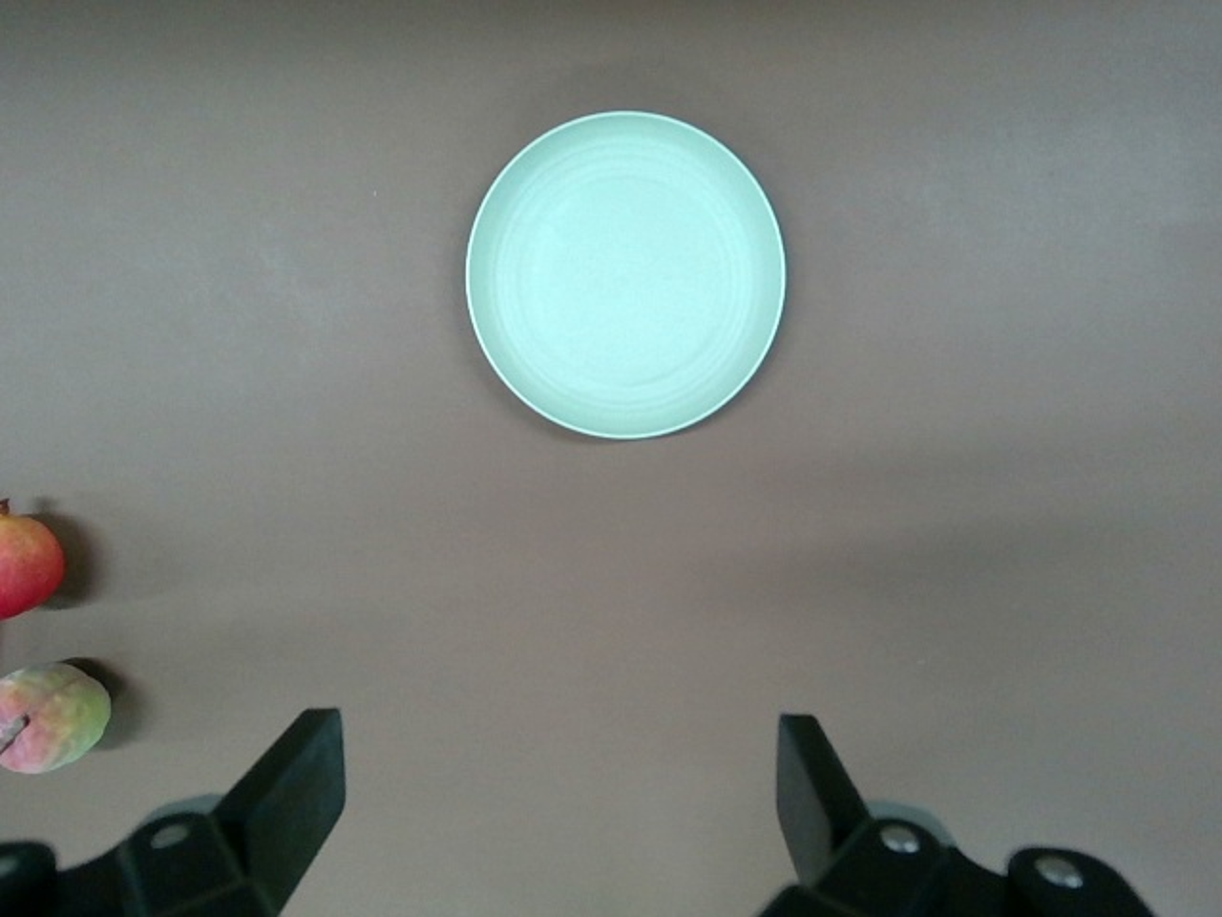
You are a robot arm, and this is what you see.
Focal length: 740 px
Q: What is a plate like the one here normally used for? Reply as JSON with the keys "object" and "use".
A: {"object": "plate", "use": "holding and serving food"}
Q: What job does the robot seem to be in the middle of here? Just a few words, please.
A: Possibly putting fruit on a plate
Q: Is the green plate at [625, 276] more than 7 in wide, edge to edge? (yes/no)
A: yes
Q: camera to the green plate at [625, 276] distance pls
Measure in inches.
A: 21.4 in
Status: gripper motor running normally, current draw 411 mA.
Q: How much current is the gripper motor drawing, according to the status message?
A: The gripper motor is drawing 411 mA.
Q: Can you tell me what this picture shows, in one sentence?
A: A pale green plate sits on a plain grey-brown surface, with two fruits partly in view at the left edge and two dark gripper fingers at the bottom.
